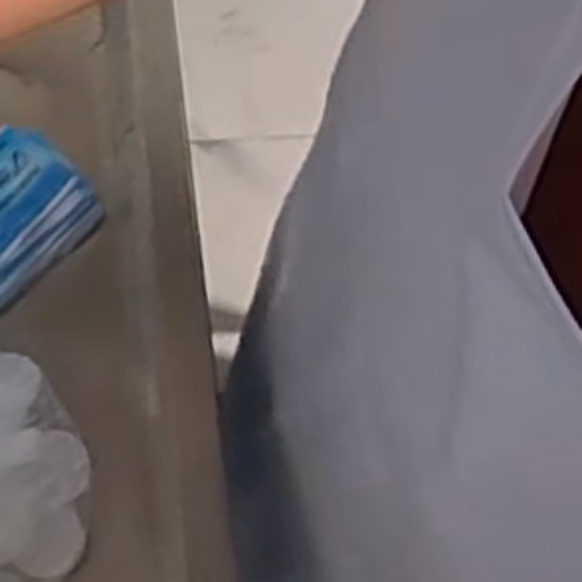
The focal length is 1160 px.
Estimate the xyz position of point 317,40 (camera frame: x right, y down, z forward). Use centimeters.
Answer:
(3.6, -34.2, 157.7)

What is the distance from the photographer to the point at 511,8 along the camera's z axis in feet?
0.980

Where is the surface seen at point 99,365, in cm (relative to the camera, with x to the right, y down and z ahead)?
(-10.5, 4.1, 63.4)

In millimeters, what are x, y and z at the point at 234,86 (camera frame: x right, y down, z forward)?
(-77, -279, 1567)

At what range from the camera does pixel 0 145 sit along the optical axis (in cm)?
55.3

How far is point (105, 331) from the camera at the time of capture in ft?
2.085

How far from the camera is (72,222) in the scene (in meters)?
0.551

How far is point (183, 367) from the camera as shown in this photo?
0.651 meters

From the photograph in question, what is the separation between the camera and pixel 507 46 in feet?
0.977

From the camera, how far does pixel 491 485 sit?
29.9 centimetres

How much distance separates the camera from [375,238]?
36.0cm

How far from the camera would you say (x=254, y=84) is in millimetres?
1570

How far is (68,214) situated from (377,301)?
0.777 ft
